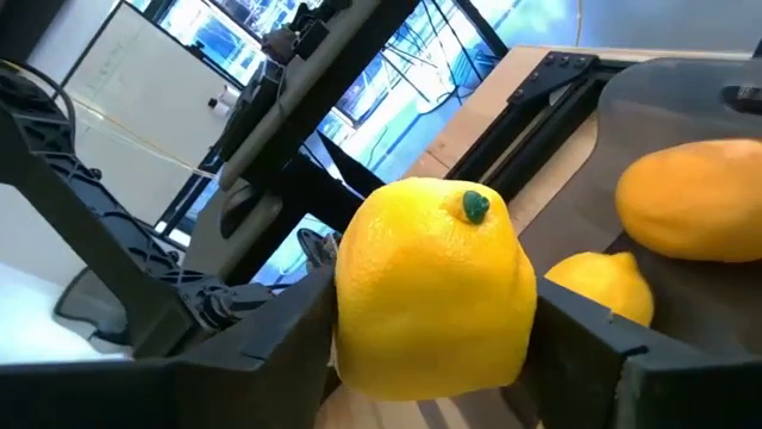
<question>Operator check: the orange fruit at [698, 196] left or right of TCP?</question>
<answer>Right.</answer>
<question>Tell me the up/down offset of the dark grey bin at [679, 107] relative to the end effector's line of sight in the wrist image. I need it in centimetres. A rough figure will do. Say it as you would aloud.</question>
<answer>Four centimetres up.</answer>
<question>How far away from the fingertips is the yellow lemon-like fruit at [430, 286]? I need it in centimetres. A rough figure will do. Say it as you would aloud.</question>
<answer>Three centimetres.</answer>
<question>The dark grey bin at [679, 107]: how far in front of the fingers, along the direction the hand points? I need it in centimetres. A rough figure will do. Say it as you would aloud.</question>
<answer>Eleven centimetres.</answer>
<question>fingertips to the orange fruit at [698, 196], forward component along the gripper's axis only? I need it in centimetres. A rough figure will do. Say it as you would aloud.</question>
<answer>Six centimetres.</answer>
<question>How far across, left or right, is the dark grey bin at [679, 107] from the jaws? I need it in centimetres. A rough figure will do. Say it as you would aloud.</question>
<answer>Fourteen centimetres right.</answer>
